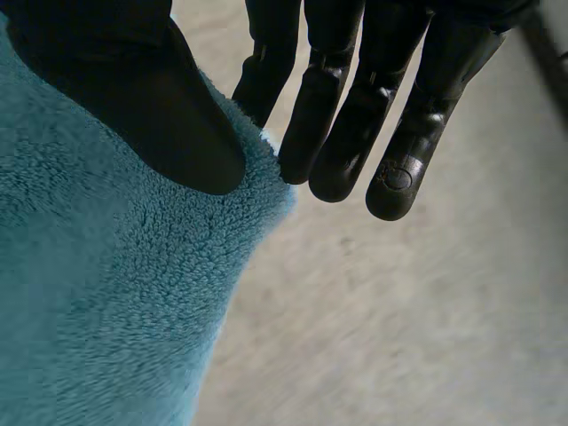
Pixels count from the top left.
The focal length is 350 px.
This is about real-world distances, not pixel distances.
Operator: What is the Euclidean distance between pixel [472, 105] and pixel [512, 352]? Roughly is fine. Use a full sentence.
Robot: The vector from pixel [472, 105] to pixel [512, 352] has a length of 17 inches.
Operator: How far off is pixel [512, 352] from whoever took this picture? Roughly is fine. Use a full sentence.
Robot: The range from the camera to pixel [512, 352] is 24 inches.
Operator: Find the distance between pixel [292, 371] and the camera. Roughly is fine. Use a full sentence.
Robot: From the viewpoint of this photo, pixel [292, 371] is 20 inches away.
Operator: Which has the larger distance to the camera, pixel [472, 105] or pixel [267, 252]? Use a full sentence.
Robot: Comparing how far pixel [472, 105] and pixel [267, 252] are from the camera, the farther is pixel [472, 105].
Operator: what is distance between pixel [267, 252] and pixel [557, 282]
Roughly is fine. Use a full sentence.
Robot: The distance separating pixel [267, 252] and pixel [557, 282] is roughly 22 inches.
